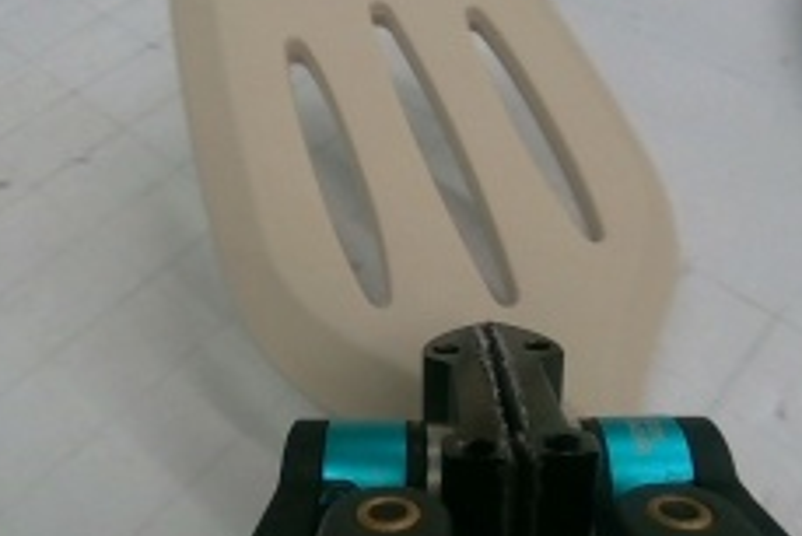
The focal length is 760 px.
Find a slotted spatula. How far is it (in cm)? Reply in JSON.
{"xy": [285, 5], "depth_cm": 14.3}
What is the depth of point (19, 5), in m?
0.200
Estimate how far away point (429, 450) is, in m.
0.083
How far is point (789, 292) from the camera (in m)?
0.146
